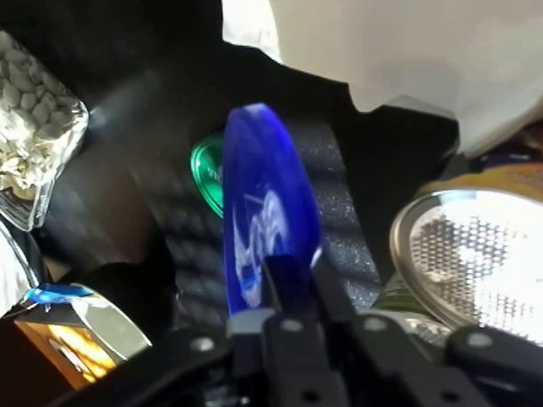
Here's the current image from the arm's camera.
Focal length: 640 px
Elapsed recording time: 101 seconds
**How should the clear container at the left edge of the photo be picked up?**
Grip it gently by its sides and keep it level so that it isn't crushed and nothing spills.

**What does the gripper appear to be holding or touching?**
It appears to be holding a shiny, rounded blue object that looks like a lid.

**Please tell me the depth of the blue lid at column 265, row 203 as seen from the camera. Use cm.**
about 17.9 cm

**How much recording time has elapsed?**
101 seconds

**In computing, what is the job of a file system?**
It organises how data is stored, named and retrieved on a storage device.

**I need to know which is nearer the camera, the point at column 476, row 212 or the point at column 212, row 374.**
the point at column 212, row 374

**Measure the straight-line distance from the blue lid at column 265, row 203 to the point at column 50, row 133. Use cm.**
about 31.7 cm

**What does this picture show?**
A wrist camera looks down past a dark gripper at a shiny blue object, with a green disc, a clear container, a metal-rimmed can and pale material around it on a dark surface.

